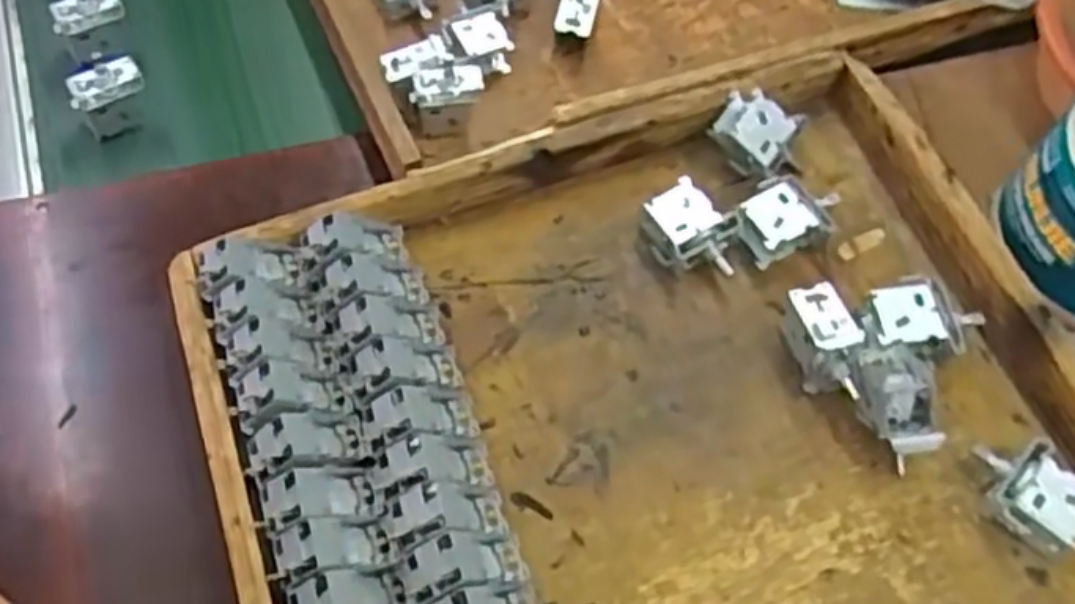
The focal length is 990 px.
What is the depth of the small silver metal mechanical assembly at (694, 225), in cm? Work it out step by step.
Endpoints: (687, 175), (687, 271)
Physical size ≈ 5.0 cm
Apparent size = 271 − 175 = 96 px
Distance = focal length × physical size ÷ apparent size = 990 × 5.0 ÷ 96 = 51.6 cm
